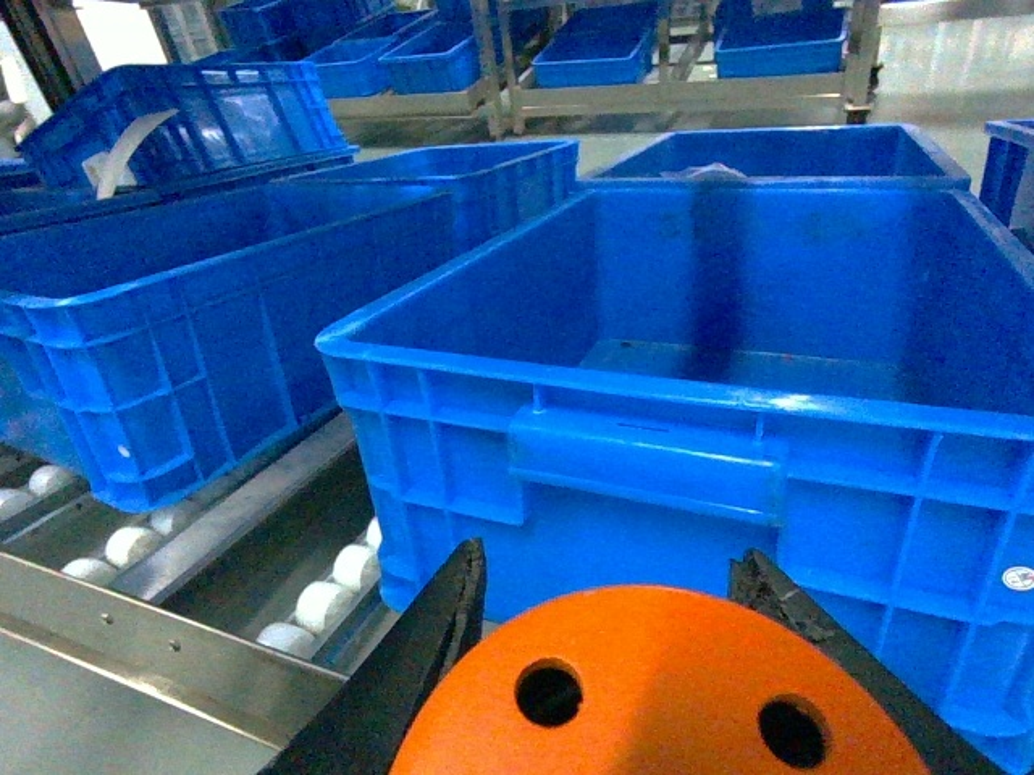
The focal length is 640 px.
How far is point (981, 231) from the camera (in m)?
0.43
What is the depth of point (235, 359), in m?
0.52
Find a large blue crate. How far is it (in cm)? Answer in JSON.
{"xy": [752, 154], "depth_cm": 98.8}
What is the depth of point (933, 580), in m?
0.24
